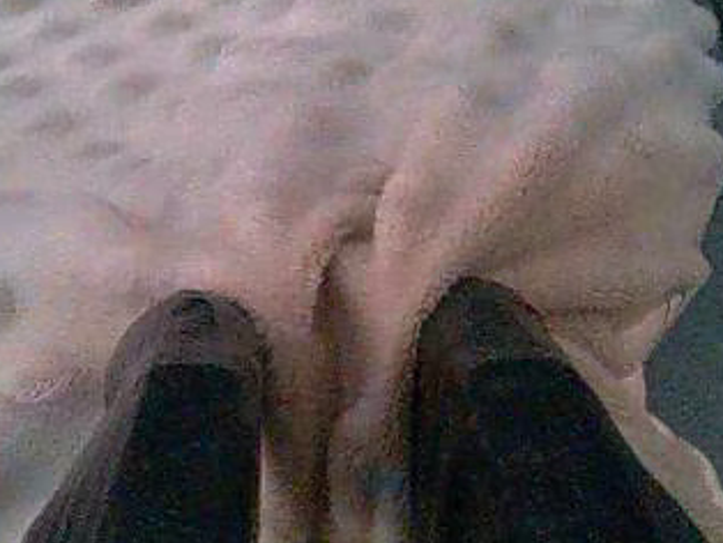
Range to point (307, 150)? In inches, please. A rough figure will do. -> I'd estimate 4 inches.
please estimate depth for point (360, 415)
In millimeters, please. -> 92 millimeters.
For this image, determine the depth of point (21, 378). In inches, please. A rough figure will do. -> Approximately 4 inches.
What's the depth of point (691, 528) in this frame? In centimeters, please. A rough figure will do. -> The depth is 7 centimeters.
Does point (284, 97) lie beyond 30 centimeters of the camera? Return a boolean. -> false
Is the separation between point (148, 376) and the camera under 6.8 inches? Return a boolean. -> true
